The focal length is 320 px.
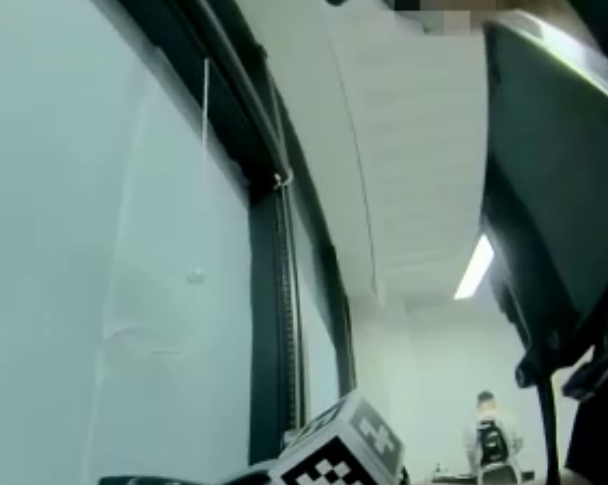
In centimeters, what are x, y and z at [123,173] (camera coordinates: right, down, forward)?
(-19.7, -9.0, 34.5)

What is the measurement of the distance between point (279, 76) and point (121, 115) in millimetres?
1427

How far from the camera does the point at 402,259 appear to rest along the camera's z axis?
311.2 centimetres

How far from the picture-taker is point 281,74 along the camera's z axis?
1635mm

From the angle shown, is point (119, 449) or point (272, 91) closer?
point (119, 449)

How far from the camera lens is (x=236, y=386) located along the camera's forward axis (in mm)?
495

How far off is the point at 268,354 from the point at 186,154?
0.389 metres

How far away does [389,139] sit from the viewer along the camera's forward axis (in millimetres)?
2185

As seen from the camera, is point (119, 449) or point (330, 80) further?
point (330, 80)

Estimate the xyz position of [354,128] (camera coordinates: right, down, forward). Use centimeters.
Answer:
(31.2, -67.1, 207.4)

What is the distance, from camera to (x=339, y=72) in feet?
5.841

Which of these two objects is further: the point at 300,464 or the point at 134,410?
the point at 134,410

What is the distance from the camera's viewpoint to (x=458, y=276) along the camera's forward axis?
3.366 metres

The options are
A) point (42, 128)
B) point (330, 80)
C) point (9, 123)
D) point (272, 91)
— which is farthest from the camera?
point (330, 80)

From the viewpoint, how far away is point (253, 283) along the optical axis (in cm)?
68.9

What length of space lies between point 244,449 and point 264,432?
0.048 meters

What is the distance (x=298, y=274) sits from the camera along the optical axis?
718 mm

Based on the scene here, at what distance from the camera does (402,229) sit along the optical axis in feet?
9.356

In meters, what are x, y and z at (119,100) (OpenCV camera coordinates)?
(-0.218, -0.200, 0.382)

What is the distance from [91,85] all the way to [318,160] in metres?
1.826

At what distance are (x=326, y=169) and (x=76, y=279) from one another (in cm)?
203.8

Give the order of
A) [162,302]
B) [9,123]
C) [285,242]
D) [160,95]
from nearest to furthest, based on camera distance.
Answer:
1. [9,123]
2. [162,302]
3. [160,95]
4. [285,242]

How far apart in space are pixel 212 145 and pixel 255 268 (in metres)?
0.275
